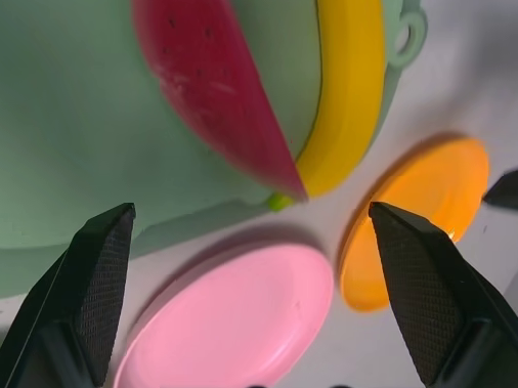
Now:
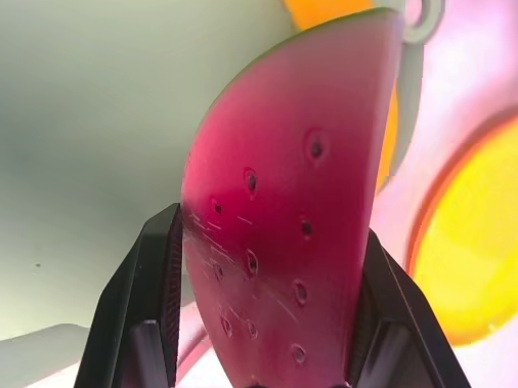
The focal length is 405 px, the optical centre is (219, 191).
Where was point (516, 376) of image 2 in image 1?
[391, 344]
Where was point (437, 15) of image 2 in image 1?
[417, 48]
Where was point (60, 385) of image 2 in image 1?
hidden
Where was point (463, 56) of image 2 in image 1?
[424, 85]
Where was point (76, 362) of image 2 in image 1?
hidden
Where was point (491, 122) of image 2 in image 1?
[429, 141]
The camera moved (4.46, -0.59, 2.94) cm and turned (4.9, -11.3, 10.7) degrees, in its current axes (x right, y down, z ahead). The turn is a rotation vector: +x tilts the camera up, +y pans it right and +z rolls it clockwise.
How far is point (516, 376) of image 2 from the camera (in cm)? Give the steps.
In image 1: (391, 344)
Lens distortion: small
With the camera's turn undone = (391, 344) rotated by (-4.9, 11.3, -10.7) degrees = (539, 358)
Parallax in x = 539 - 516 = 23 px
Pixels from centre = 539 - 219 = 320 px
Depth = (focal length * move right - pixels from centre * move ahead) / parallax = (405 * 4.46 - 320 * 2.94) / 23 = (1806.3 - 940.8) / 23 = 865.5 / 23 = 37.6 cm
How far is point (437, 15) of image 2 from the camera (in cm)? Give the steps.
In image 1: (417, 48)
Lens distortion: small
With the camera's turn undone = (417, 48) rotated by (-4.9, 11.3, -10.7) degrees = (488, 27)
Parallax in x = 488 - 437 = 51 px
Pixels from centre = 488 - 219 = 269 px
Depth = (focal length * move right - pixels from centre * move ahead) / parallax = (405 * 4.46 - 269 * 2.94) / 51 = (1806.3 - 790.86) / 51 = 1015.44 / 51 = 19.9 cm
